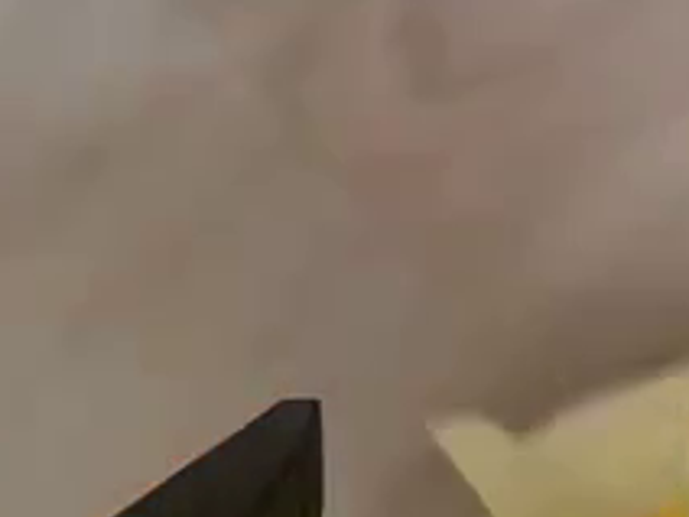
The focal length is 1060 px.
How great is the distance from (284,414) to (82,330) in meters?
0.056

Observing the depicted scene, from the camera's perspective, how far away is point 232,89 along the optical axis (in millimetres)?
143

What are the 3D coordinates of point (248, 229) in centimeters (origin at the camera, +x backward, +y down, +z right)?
(-14.8, -0.4, -1.3)

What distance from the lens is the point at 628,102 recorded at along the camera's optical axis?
0.492 feet

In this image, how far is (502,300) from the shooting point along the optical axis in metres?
0.155

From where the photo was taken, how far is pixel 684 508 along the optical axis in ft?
0.385

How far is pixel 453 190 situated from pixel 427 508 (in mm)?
50

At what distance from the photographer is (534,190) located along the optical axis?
152 millimetres

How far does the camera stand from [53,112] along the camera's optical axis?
14.1 cm

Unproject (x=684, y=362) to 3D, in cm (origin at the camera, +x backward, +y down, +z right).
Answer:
(-16.1, 1.6, 5.3)

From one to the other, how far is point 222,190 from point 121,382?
0.031 meters

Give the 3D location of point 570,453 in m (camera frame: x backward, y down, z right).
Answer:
(-0.123, 0.023, 0.027)

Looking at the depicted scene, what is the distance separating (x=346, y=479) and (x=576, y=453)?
0.153 ft

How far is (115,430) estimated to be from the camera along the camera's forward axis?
0.153 meters

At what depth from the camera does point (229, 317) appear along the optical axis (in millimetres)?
151

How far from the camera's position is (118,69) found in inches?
5.54
